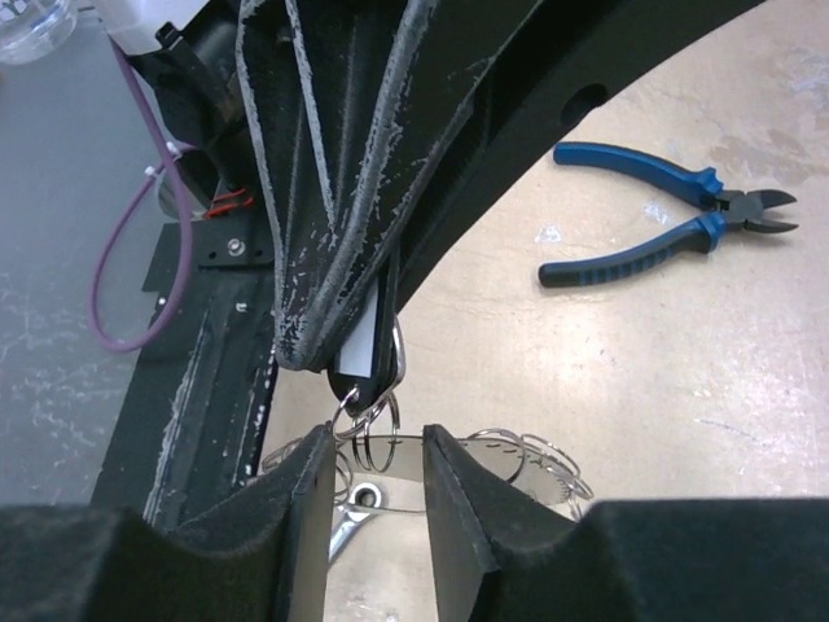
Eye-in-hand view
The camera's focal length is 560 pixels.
- If you cut out the silver wrench near column 367, row 495 and the blade near column 771, row 197 and pasted them in a row keeping their left-to-right order, which would be leftmost, the silver wrench near column 367, row 495 or the blade near column 771, row 197?
= the silver wrench
- If the camera image were mistakenly flipped horizontally, would the blade near column 771, row 197 appear to the left or right of the gripper?
= left
